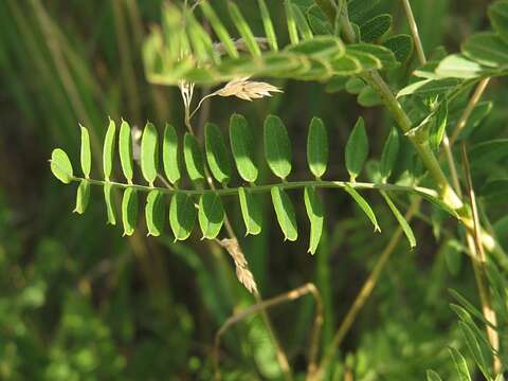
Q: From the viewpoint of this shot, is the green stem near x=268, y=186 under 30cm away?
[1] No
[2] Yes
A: [1] No
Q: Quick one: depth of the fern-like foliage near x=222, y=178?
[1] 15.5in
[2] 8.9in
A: [1] 15.5in
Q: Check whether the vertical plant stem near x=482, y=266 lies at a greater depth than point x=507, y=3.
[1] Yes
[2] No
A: [1] Yes
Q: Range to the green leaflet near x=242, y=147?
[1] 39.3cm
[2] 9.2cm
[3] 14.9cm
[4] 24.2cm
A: [1] 39.3cm
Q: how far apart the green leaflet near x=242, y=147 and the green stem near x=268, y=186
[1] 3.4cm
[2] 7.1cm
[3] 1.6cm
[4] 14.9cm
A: [3] 1.6cm
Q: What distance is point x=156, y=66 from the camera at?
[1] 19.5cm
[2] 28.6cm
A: [2] 28.6cm
